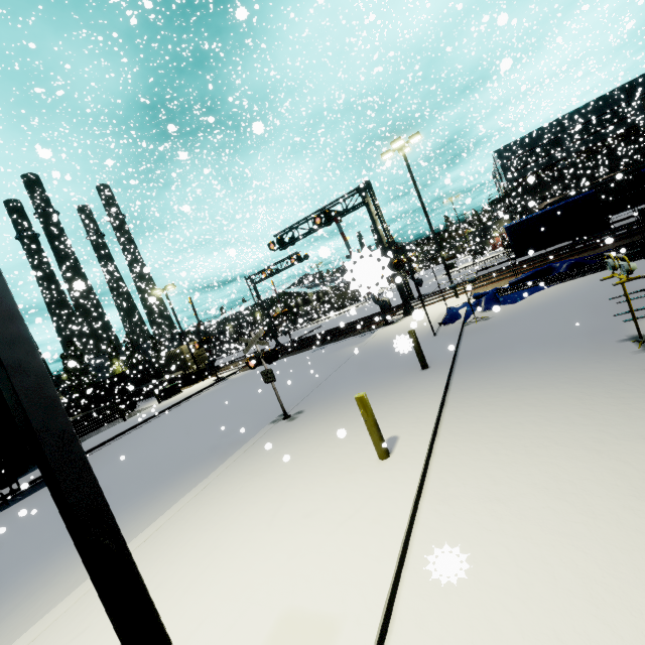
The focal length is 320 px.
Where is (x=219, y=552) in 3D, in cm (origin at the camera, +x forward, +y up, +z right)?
(475, -339, -152)

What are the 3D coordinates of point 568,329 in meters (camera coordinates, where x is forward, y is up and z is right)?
(8.33, -0.17, 6.36)

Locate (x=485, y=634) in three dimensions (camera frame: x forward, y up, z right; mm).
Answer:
(2619, -2533, 1322)

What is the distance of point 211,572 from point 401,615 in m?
2.72

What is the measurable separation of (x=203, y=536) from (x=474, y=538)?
4211 mm

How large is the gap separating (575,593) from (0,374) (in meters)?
4.47

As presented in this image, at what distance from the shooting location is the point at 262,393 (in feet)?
53.3

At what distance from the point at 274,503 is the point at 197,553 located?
4.32ft

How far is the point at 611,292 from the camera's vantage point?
985 centimetres

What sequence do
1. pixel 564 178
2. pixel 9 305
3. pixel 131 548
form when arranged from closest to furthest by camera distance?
pixel 9 305
pixel 131 548
pixel 564 178

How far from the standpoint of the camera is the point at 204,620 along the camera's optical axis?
144 inches

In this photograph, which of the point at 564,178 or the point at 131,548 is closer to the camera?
the point at 131,548

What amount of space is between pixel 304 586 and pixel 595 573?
9.05 ft

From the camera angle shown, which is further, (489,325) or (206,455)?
(489,325)

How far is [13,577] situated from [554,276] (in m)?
20.3

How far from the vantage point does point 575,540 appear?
3.07 metres

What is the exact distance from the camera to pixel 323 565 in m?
3.75

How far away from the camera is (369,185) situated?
67.8 ft

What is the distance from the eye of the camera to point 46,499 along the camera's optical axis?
12.6 metres

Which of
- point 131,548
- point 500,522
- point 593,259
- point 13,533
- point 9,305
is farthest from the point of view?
point 593,259

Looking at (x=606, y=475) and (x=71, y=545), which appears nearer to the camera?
(x=606, y=475)

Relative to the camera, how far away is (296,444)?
7504 millimetres

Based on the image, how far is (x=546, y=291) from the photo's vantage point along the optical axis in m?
13.2
